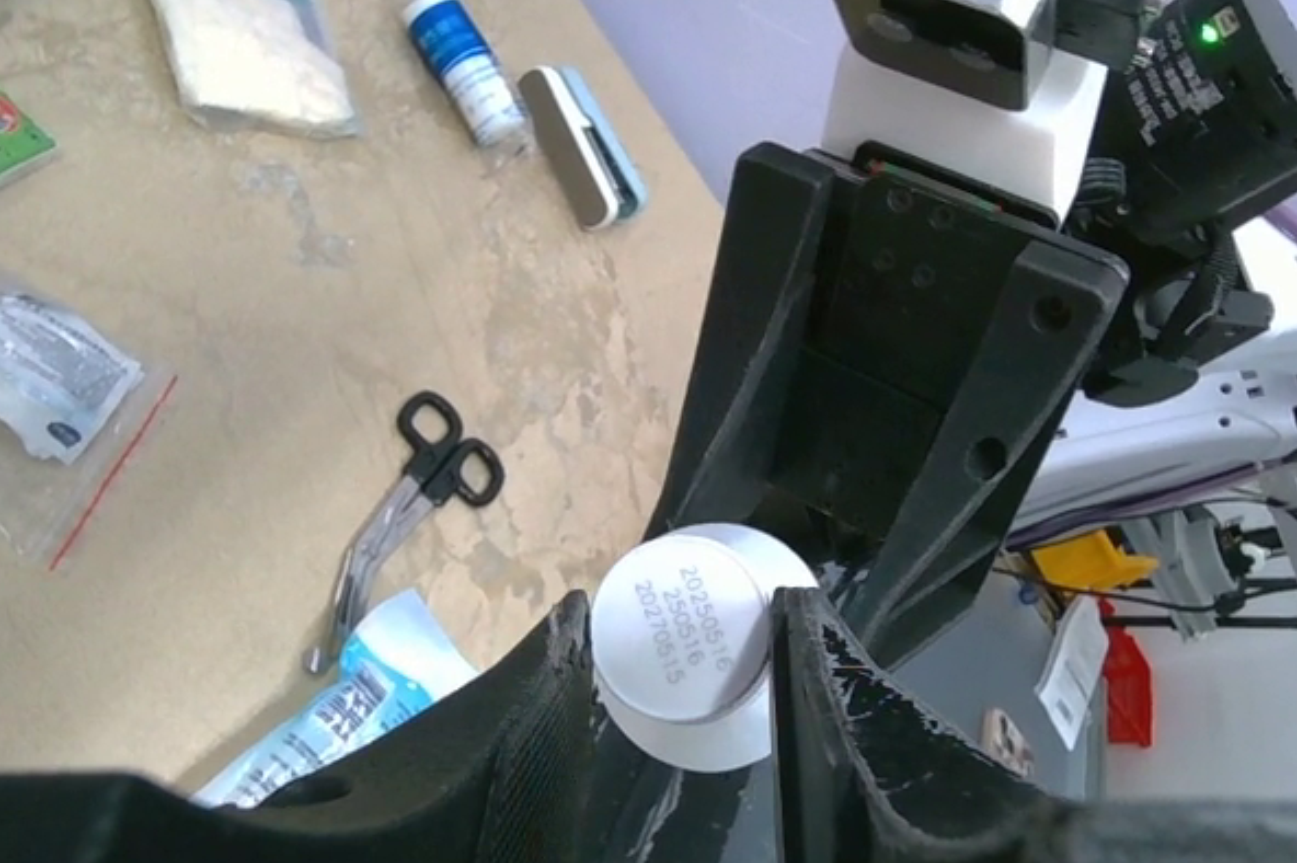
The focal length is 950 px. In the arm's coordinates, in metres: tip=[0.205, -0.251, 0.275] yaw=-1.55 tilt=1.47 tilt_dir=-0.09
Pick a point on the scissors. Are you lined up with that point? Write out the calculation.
Scissors: at (437, 474)
Where the gripper would land if lowered vertically: (700, 610)
Error right in the image ≈ 0.091 m, after correcting for the viewing angle (in raw pixels, the point is left of the landing spot)
Error up in the image ≈ 0.177 m
Image right, in the arm's axes = (cos(yaw), sin(yaw)) = (cos(-1.55), sin(-1.55)) = (0.021, -1.000)
Image up, in the arm's axes = (-sin(yaw), cos(yaw)) = (1.000, 0.021)
Move = error right × image right + error up × image up = 0.091 × (0.021, -1.000) + 0.177 × (1.000, 0.021) = (0.179, -0.087) m
Target = tip + move = (0.205, -0.251) + (0.179, -0.087) = (0.384, -0.338) m
Distance to move = √(0.179² + (-0.087)²) = 0.199 m
Lined up (within 0.02 m)? 0.199 ≥ 0.02, so no
